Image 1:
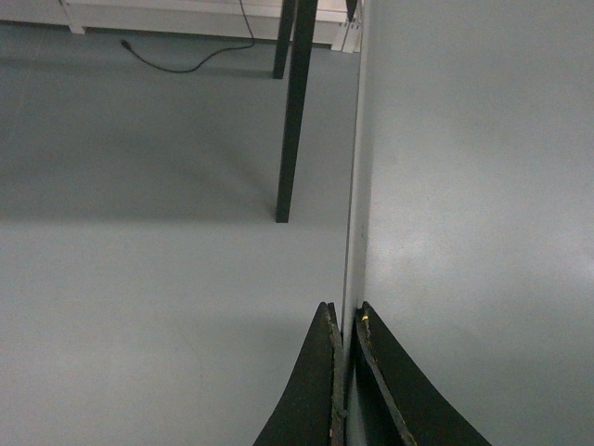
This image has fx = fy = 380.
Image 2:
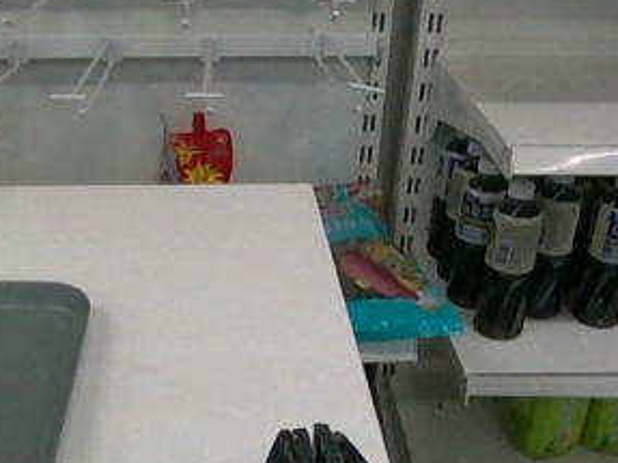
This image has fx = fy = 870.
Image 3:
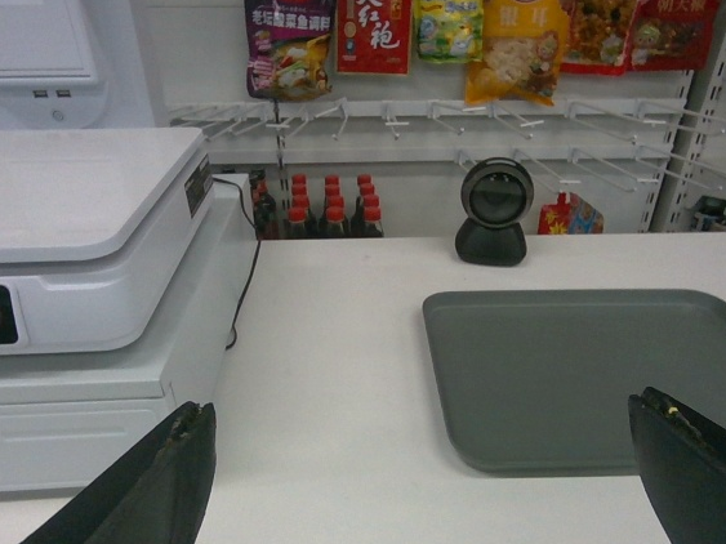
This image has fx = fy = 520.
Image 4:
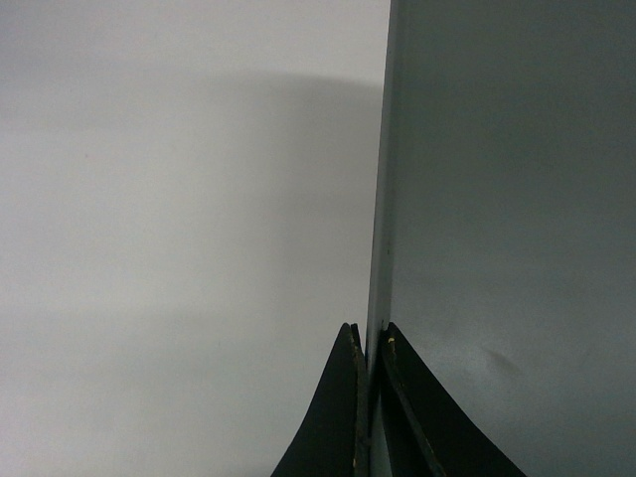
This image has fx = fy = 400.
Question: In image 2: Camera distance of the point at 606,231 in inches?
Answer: Approximately 43.5 inches.

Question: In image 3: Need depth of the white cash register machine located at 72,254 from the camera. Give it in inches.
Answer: Approximately 11.7 inches.

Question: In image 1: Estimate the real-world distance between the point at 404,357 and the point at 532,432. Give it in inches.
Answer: Approximately 2.3 inches.

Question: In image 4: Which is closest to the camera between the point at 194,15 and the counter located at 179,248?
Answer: The counter located at 179,248.

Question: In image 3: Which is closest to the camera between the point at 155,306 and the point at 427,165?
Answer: The point at 155,306.

